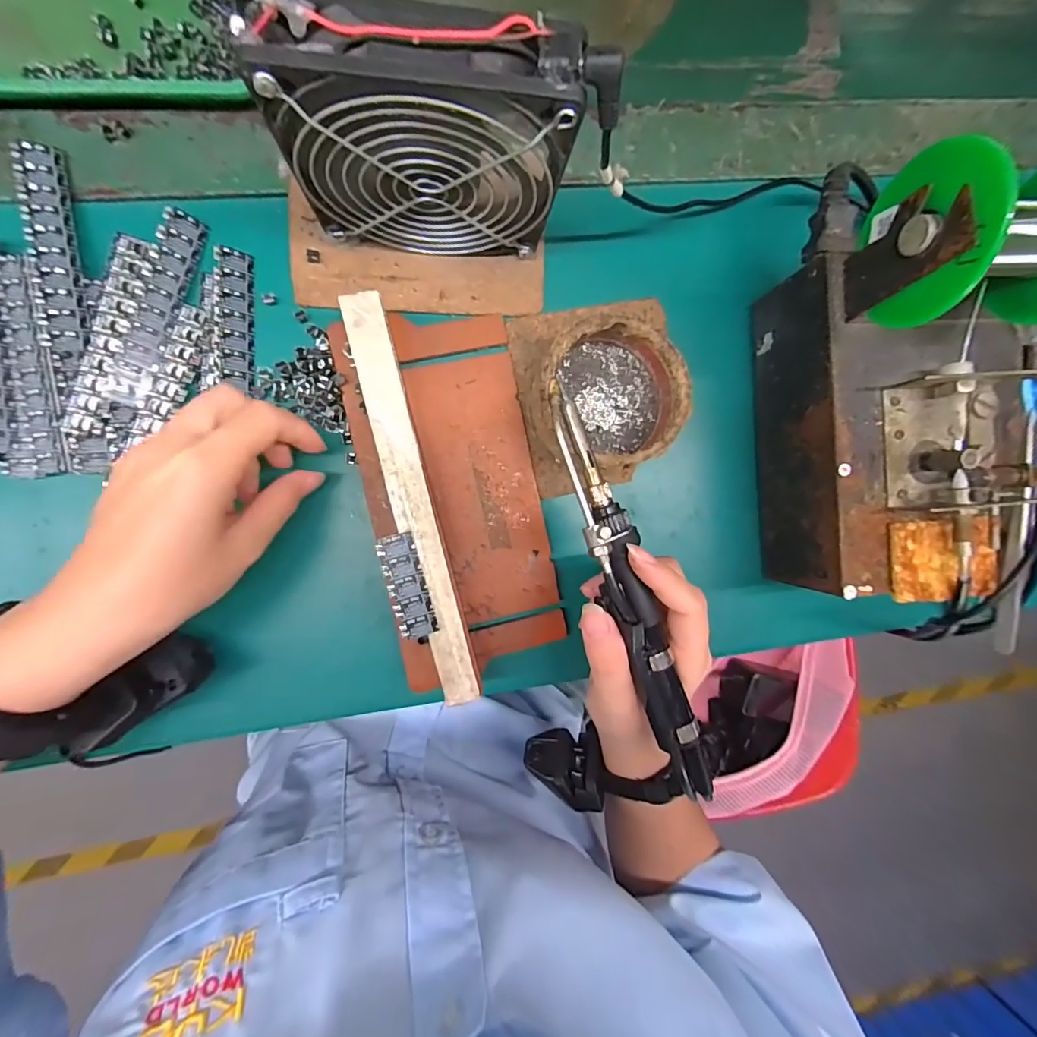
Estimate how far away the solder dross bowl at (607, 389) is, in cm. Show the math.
Opposite edges: (582, 307), (619, 484)
Actual size across the line of sight ≈ 10.5 cm
Apparent size = sqrt((619 - 582)^2 + (484 - 307)^2) = 181 px
Focal length ≈ 480 px
Depth = focal length * actual size / apparent size = 480 * 10.5 / 181 = 27.8 cm
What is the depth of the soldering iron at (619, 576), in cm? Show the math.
Opposite edges: (560, 382), (616, 794)
Actual size across the line of sight ≈ 19.5 cm
Apparent size = sqrt((616 - 560)^2 + (794 - 382)^2) = 416 px
Depth = focal length * actual size / apparent size = 480 * 19.5 / 416 = 22.5 cm
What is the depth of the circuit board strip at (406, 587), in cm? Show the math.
Opposite edges: (390, 535), (422, 642)
Actual size across the line of sight ≈ 5.8 cm
Apparent size = sqrt((422 - 390)^2 + (642 - 535)^2) = 112 px
Depth = focal length * actual size / apparent size = 480 * 5.8 / 112 = 24.9 cm
